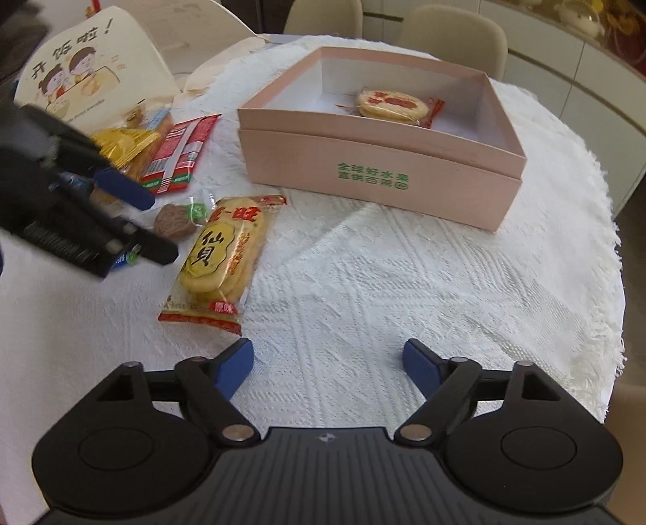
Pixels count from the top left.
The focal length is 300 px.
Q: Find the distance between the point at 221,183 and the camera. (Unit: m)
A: 0.237 m
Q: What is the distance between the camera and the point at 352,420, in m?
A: 0.139 m
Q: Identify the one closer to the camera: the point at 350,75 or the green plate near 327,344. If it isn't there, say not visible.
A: not visible
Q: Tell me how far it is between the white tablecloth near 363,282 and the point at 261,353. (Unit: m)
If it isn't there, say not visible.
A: 0.074 m
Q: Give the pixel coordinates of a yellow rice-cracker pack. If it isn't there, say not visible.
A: 220,258
